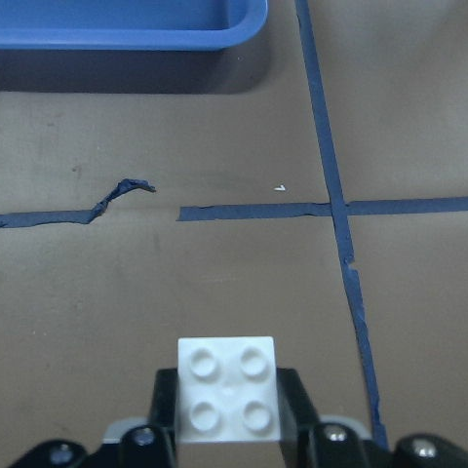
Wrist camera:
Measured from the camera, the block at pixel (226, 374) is 14.6 cm away.
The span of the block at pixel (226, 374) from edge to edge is 3.1 cm.
